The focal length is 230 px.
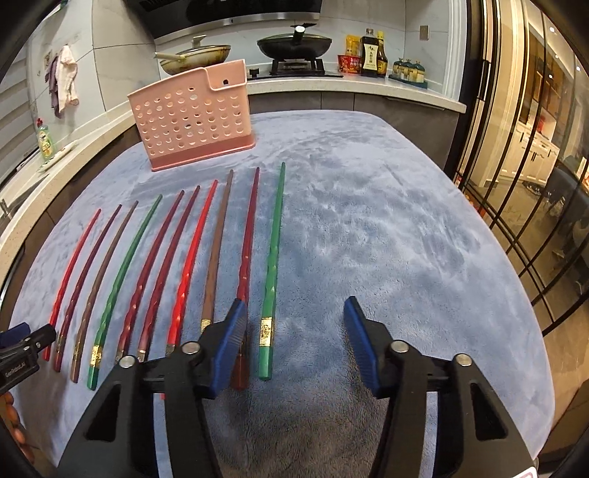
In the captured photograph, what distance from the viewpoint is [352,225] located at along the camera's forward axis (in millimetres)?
198

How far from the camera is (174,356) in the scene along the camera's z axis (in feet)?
0.22

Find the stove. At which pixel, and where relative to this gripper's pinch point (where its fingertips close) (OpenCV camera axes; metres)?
[290, 66], offset (-0.025, -0.827, 0.637)

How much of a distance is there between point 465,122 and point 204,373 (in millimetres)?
1199

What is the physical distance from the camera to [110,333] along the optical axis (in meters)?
0.13

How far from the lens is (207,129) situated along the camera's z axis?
0.947ft

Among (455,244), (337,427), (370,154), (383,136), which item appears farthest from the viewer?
(383,136)

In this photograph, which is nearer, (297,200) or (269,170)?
(297,200)

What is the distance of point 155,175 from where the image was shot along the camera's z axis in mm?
305

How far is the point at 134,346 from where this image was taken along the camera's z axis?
0.13m

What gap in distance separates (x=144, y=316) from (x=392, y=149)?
38.7 centimetres

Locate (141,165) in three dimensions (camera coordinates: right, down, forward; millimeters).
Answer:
(-301, -159, 347)

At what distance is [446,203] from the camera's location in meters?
0.22

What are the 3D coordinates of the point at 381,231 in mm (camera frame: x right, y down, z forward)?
(76, -14, 191)

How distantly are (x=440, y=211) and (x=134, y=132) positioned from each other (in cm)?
92.5

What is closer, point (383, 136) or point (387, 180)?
point (387, 180)

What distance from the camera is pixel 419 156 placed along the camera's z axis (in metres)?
0.30
